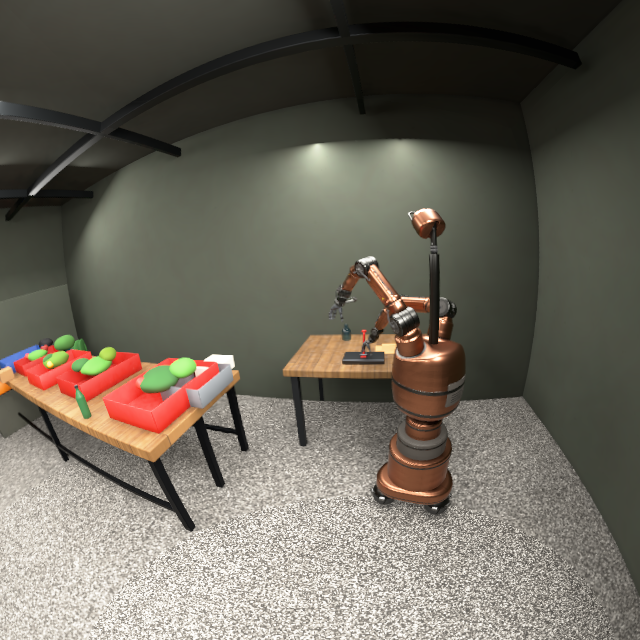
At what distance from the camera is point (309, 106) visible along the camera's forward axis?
2285mm

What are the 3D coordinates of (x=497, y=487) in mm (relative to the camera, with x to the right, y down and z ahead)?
(1285, 1212, 1518)

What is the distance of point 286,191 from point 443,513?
300.2 cm

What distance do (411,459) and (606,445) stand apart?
4.822 ft

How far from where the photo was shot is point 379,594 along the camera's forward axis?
95.9cm

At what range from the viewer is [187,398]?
1.577 m

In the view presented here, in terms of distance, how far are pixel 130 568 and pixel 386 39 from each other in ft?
11.671

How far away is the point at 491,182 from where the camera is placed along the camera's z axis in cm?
212.1

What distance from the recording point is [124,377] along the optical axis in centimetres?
199.7

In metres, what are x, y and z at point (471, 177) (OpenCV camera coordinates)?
(1.417, -1.333, 2.158)

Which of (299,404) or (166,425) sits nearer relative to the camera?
(166,425)

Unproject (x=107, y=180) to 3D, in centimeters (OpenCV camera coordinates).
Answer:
(-314.0, -206.1, 300.1)

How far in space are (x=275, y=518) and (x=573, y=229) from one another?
10.163ft

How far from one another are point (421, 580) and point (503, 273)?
2585 millimetres

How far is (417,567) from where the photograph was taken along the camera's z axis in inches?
42.80

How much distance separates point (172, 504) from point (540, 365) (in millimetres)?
3303

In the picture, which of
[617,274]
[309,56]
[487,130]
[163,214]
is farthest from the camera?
[163,214]

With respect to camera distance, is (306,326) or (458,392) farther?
(306,326)

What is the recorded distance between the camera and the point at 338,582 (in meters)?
1.066

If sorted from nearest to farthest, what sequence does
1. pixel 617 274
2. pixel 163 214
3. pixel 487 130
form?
1. pixel 617 274
2. pixel 487 130
3. pixel 163 214

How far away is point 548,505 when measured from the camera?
3.908ft

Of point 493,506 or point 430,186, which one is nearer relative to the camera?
point 493,506

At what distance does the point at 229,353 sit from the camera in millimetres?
3197
